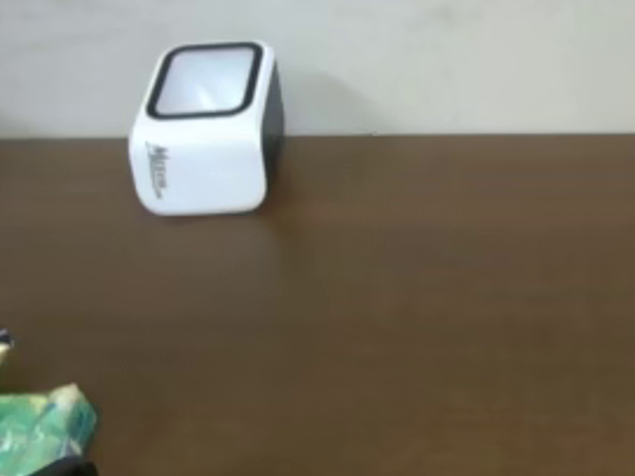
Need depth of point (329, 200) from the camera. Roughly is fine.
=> About 55cm from the camera.
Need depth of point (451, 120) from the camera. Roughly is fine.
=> About 62cm from the camera.
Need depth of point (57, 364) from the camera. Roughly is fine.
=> About 43cm from the camera.
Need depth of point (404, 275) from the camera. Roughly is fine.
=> About 45cm from the camera.
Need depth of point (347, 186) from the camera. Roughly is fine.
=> About 57cm from the camera.
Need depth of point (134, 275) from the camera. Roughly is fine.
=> About 50cm from the camera.
